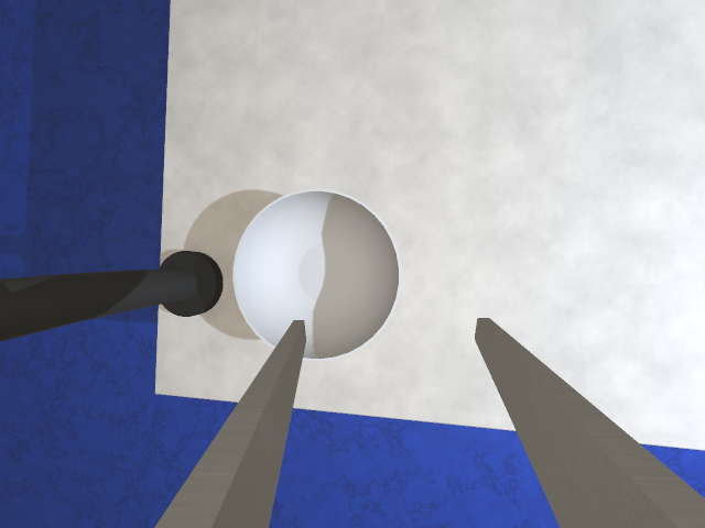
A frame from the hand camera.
Q: What depth would a depth sensor at the camera report for the bowl at pixel x=317, y=272, in cm? Number only.
A: 39.4
Q: From this vantage point, how far off is the spot at pixel x=654, y=157, in cm? Number only.
A: 34.7
Q: For this image, determine the depth of the spot at pixel x=339, y=70. Answer in cm. Number only.
A: 39.6
